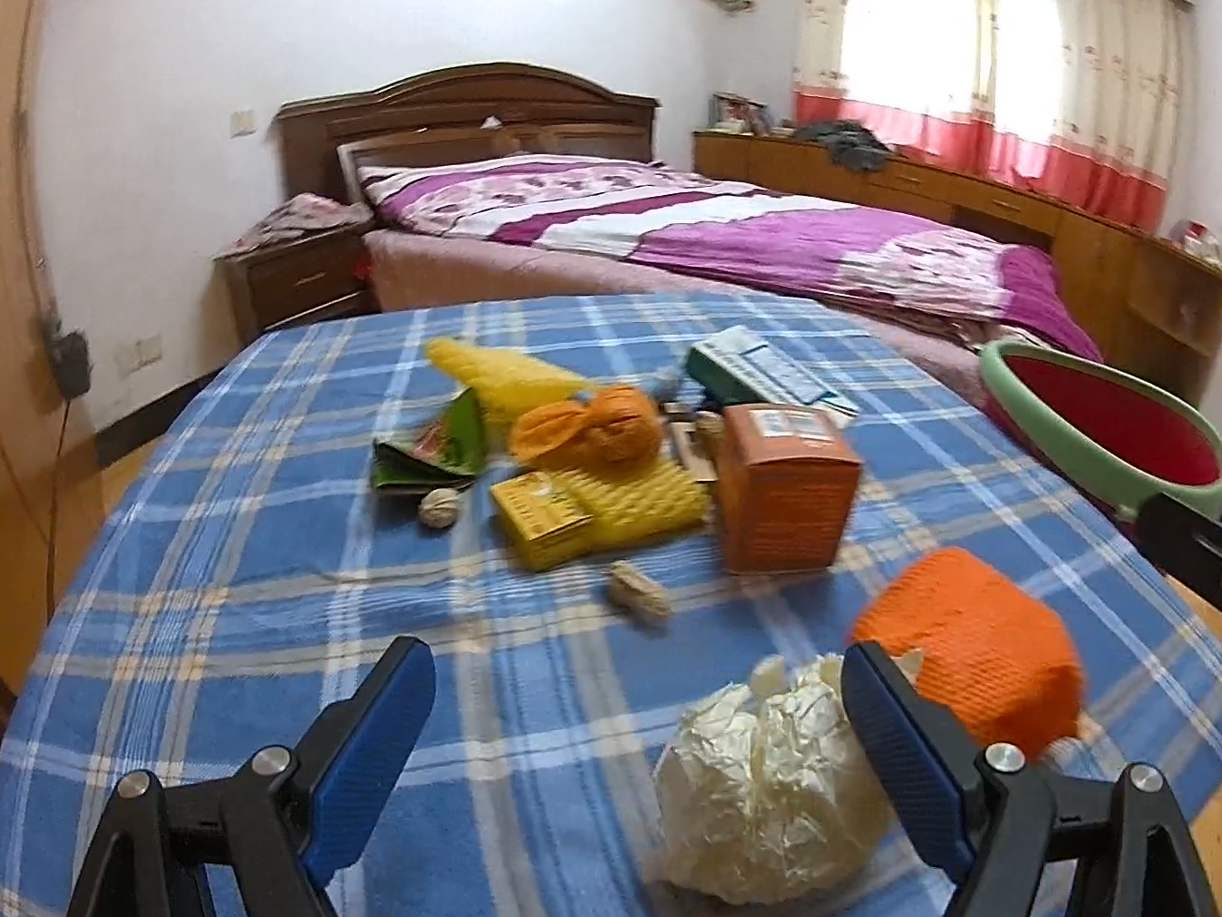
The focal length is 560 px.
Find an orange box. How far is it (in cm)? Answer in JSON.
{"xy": [786, 466], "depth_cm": 18.4}
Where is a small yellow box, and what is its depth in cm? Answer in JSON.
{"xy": [545, 523], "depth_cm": 20.4}
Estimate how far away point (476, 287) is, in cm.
125.2
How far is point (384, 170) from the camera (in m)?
1.584
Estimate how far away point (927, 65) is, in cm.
226.0
